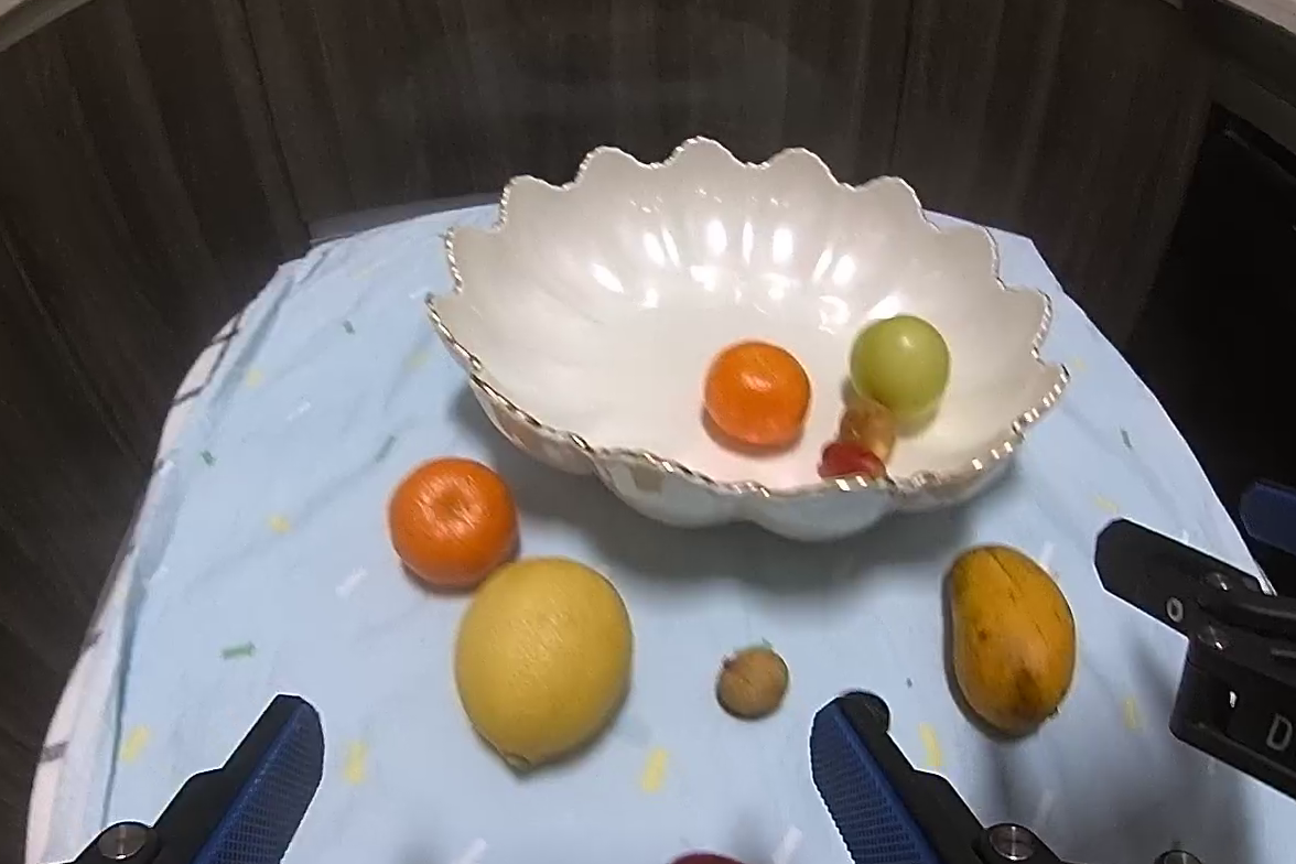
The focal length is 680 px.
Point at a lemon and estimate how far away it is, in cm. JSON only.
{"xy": [547, 643], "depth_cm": 18.6}
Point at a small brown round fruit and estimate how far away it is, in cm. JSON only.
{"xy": [754, 677], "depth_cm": 20.6}
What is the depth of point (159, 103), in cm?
47.0
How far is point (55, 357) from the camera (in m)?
0.659
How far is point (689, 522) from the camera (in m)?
0.229
